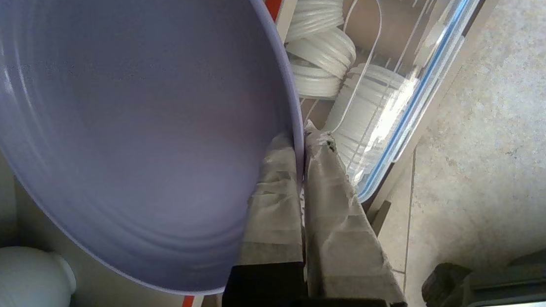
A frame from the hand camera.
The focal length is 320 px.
How far does the camera sit from the white jar at (11, 283)?
A: 287mm
B: 110mm
C: 178mm
D: 68mm
Answer: A
Determine whether the dish at (130, 126) is located at a distance greater than 300mm from the camera.
A: No
B: Yes
Answer: A
how far away is pixel (378, 92) from the dish at (130, 126)
A: 150mm
B: 259mm
C: 87mm
Answer: B
Is it the case that pixel (470, 11) lies farther from the camera than pixel (112, 224)?
A: No
B: Yes
Answer: B
What distance is pixel (378, 92) from the camera at?
A: 2354mm
B: 658mm
C: 1244mm
D: 348mm
Answer: D
How much distance lies between pixel (483, 100) and pixel (112, 224), point to point?
A: 182mm
B: 601mm
C: 1093mm
D: 331mm
Answer: B
How much depth separates pixel (366, 184) from pixel (447, 169)?
A: 842mm
B: 233mm
C: 443mm
Answer: B
Pixel (483, 100) — depth?
A: 153mm
B: 289mm
C: 548mm
Answer: C
